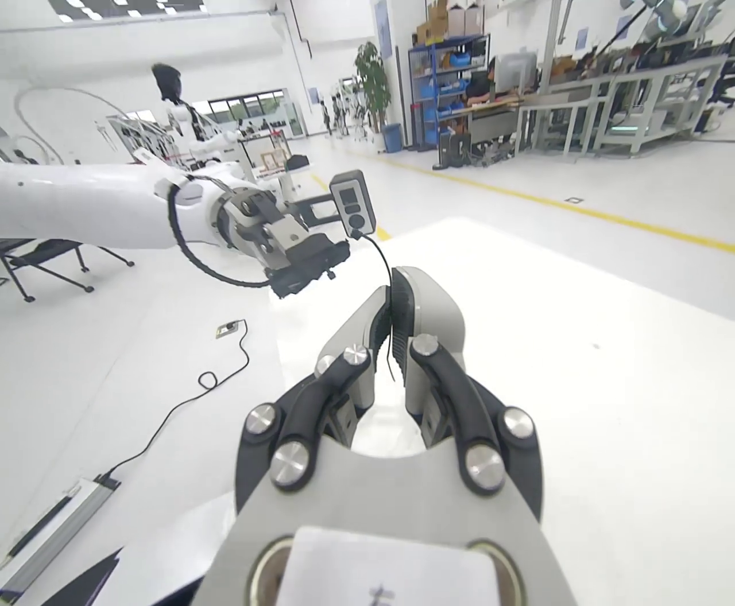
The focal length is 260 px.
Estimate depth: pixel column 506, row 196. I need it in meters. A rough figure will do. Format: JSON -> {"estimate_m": 2.59}
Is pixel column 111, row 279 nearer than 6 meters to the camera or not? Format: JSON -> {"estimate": true}
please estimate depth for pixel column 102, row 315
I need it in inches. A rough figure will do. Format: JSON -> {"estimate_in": 79}
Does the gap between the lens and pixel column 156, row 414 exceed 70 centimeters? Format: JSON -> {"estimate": true}
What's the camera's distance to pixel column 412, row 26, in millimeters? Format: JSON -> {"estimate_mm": 3556}
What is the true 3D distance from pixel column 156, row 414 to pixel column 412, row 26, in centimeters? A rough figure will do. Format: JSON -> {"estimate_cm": 501}
